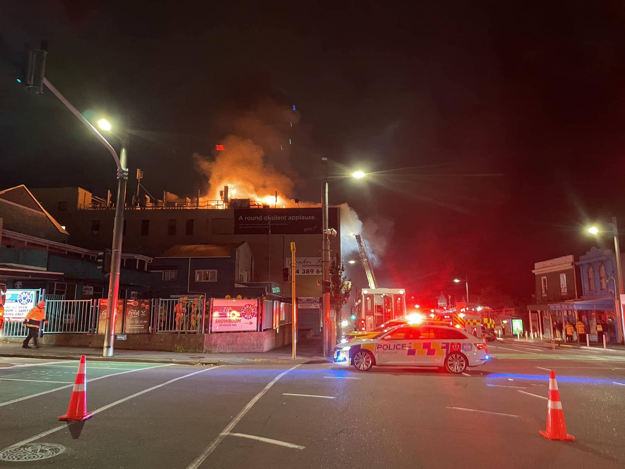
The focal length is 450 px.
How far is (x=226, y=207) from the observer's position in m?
59.1

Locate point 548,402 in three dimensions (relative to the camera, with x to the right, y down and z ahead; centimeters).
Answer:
(321, 227, 612)

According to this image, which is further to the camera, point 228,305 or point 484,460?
point 228,305

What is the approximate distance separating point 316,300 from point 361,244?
11099mm

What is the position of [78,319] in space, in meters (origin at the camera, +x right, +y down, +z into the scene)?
(-9.52, 3.47, 18.36)

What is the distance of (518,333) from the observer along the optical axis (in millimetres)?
36062

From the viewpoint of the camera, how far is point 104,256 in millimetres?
15547

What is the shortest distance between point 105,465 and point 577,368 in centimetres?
1446

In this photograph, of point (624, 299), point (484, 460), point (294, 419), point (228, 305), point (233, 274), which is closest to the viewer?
point (484, 460)

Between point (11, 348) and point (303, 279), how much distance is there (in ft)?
126

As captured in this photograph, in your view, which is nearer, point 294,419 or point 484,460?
point 484,460

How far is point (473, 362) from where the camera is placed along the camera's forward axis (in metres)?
12.8

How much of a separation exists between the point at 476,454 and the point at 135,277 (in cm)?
3461

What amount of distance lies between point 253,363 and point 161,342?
4.53 meters

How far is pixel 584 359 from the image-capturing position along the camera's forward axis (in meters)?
17.8

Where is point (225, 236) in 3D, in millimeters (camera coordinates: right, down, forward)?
(-10475, 255, 54531)

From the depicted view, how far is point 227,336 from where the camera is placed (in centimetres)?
1798

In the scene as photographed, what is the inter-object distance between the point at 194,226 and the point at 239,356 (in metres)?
39.3

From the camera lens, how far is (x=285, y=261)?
5312 centimetres

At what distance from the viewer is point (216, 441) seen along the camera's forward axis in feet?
18.8

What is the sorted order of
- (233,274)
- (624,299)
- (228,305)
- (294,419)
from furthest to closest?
1. (233,274)
2. (624,299)
3. (228,305)
4. (294,419)

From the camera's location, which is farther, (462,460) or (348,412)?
(348,412)

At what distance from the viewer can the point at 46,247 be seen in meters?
31.5
